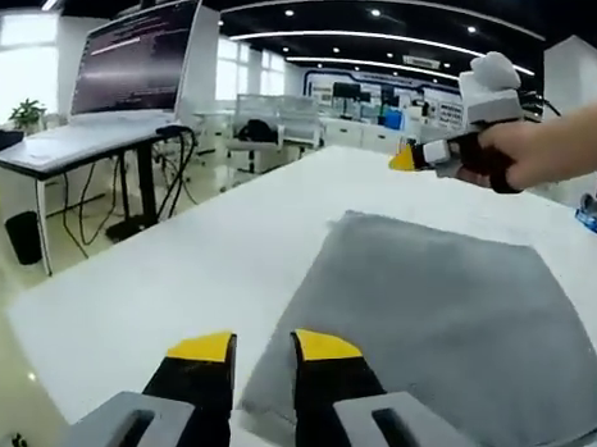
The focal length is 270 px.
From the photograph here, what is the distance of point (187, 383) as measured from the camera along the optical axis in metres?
0.068

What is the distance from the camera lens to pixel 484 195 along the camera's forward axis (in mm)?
664

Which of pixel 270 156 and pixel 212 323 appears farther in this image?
pixel 270 156

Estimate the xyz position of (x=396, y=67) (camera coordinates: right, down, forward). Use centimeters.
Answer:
(241.9, -365.6, 540.7)

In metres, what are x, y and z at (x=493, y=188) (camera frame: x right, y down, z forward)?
(0.218, -0.034, 0.243)

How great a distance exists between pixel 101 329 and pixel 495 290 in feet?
1.336

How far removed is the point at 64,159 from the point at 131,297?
7.17 inches

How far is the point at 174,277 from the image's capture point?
0.243 metres

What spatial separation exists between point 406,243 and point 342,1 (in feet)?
15.812

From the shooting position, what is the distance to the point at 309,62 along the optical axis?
5.547m

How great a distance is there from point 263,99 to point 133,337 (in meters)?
2.959

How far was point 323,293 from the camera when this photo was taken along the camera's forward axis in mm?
249

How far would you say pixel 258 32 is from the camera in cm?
478.7

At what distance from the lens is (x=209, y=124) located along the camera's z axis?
335.7 centimetres

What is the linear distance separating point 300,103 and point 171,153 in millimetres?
1497

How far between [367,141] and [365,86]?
12.424ft

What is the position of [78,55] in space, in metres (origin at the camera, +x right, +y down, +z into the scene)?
(-3.470, -2.663, 2.625)

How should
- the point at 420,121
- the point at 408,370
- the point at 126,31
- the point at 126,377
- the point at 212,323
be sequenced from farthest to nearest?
the point at 420,121, the point at 126,31, the point at 212,323, the point at 408,370, the point at 126,377

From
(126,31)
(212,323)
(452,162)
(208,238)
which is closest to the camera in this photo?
(212,323)

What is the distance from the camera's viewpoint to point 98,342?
0.151 metres

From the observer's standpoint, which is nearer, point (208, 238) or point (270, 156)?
point (208, 238)

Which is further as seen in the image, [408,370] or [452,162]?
[452,162]

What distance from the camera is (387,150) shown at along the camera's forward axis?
261.6 cm
